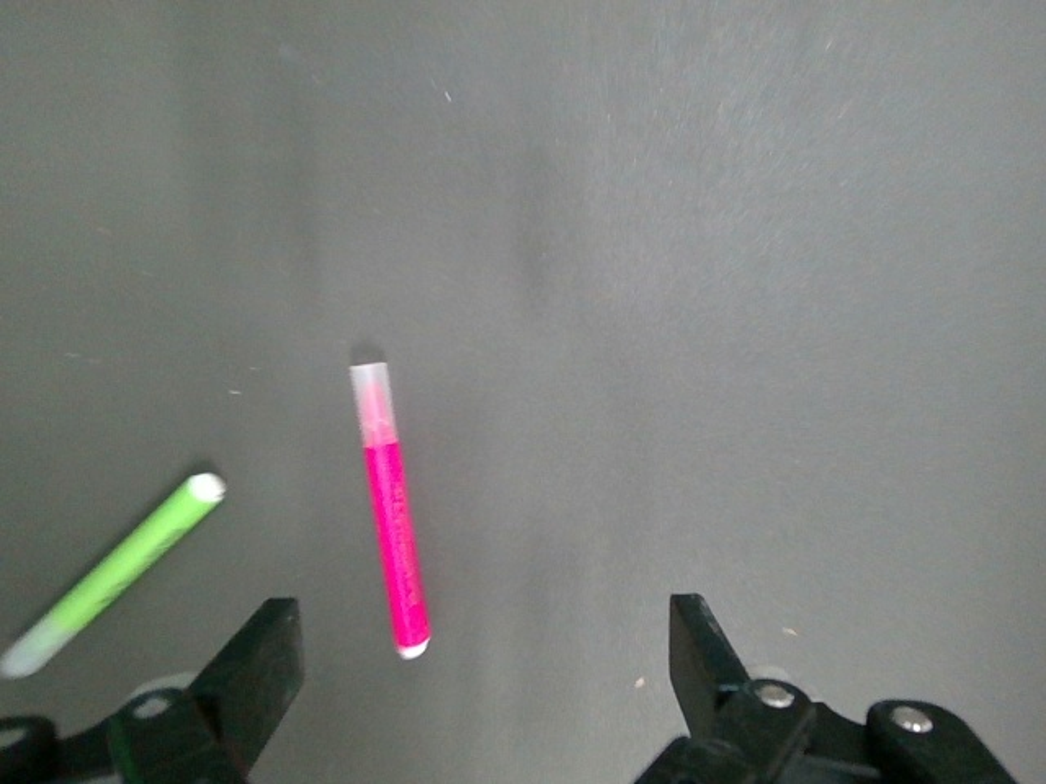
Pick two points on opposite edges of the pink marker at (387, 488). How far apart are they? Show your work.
Real span ≈ 13.5 cm
Opposite edges: (368, 365), (415, 657)
Span in the image = √((415 - 368)² + (657 - 365)²) = 296 px
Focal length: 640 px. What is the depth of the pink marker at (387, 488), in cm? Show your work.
Depth = focal length × real span / span in the image = 640 × 13.5 / 296 = 29.2 cm
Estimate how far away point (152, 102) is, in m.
0.269
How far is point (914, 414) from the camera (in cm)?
27.1
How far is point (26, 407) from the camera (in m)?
0.287
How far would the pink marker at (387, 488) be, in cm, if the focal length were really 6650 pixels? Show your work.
Depth = focal length × real span / span in the image = 6650 × 13.5 / 296 = 303.3 cm
